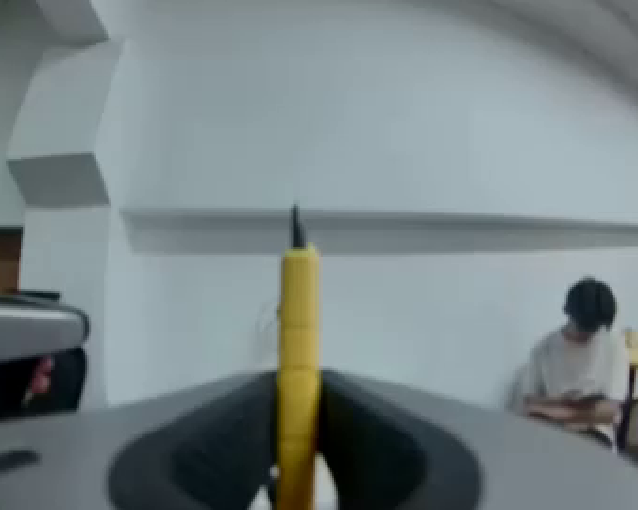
Q: Which has the larger depth value, pixel (x=414, y=373) or the yellow utility knife located at (x=299, y=401)?
(a) the yellow utility knife located at (x=299, y=401)
(b) pixel (x=414, y=373)
A: b
Q: Determine the distance from pixel (x=308, y=65) to pixel (x=525, y=165).
(a) 1.18 m
(b) 2.26 m
A: a
Q: Is pixel (x=533, y=221) in front of pixel (x=176, y=229), as seen from the camera?
(a) Yes
(b) No
A: b
Q: Need depth of pixel (x=489, y=363) from the camera.
(a) 1.27 m
(b) 2.38 m
A: a
Q: Which is closer: pixel (x=525, y=165), pixel (x=308, y=65)?
(a) pixel (x=525, y=165)
(b) pixel (x=308, y=65)
A: b
Q: What's the depth of pixel (x=344, y=16) in this frame?
(a) 2.43 m
(b) 1.16 m
A: b
